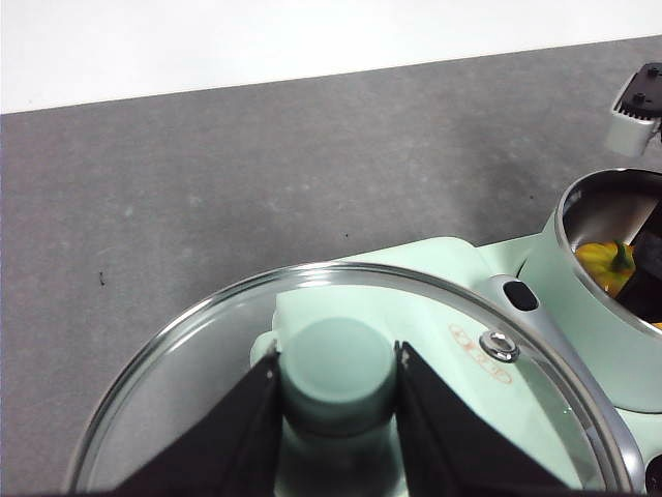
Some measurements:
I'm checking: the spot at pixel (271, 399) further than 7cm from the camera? Yep.
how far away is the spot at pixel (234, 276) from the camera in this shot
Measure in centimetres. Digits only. 43.7
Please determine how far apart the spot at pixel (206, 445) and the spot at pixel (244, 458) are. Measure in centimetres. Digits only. 0.7
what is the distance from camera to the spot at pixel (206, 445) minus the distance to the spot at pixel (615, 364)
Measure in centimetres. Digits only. -22.2
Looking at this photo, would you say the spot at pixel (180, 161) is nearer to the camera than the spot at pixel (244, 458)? Nope.
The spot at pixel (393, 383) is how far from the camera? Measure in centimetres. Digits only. 10.2
